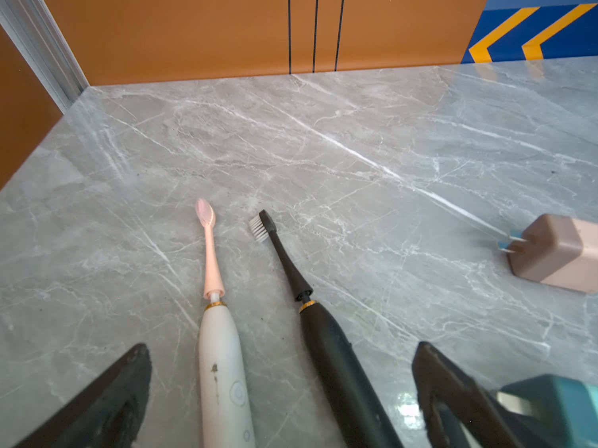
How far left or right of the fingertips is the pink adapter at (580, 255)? Right by 0.173 m
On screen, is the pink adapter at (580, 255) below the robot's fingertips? No
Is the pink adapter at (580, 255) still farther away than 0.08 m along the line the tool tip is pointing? No
